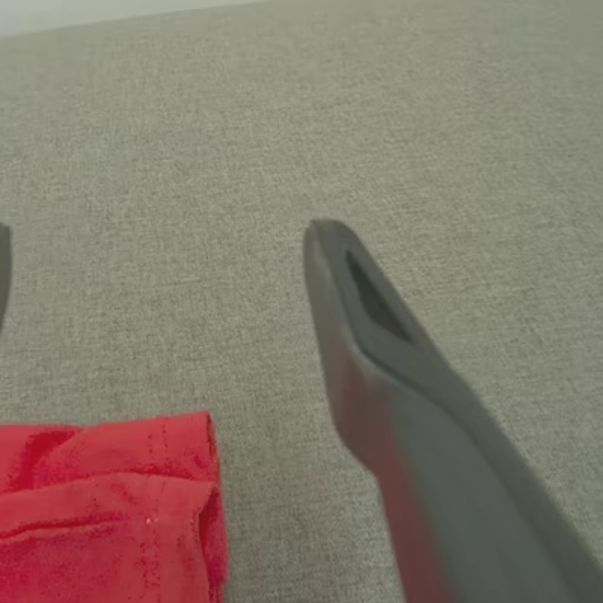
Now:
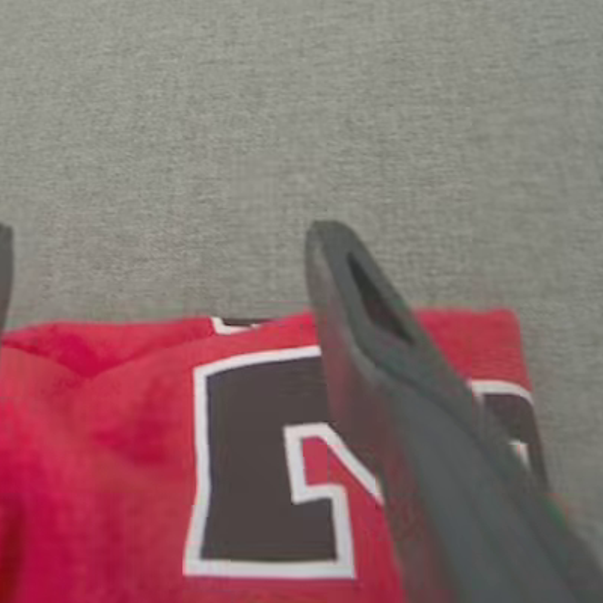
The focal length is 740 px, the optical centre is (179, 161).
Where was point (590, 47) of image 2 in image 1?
[81, 202]
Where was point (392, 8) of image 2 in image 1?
out of view
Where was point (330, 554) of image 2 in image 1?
out of view
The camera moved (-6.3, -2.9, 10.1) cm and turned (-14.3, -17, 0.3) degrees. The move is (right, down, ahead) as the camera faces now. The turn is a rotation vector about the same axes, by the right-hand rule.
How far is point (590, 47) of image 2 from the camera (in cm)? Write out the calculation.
Match in image 1: (81, 202)
Lens distortion: small
With the camera's turn undone = (81, 202) rotated by (14.3, 17, -0.3) degrees = (303, 14)
Disparity in x = 303 - 590 = -287 px
Pixels from centre = 303 - 179 = 124 px
Depth = (focal length * move right - pixels from centre * move ahead) / disparity = (740 * (-6.3) - 124 * 10.1) / (-287) = (-4662 - 1252.4) / (-287) = -5914.4 / (-287) = 20.6 cm
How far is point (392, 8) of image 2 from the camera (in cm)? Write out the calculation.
Match in image 1: out of view, so can't triangulate
Estimated depth ~ 23.7 cm
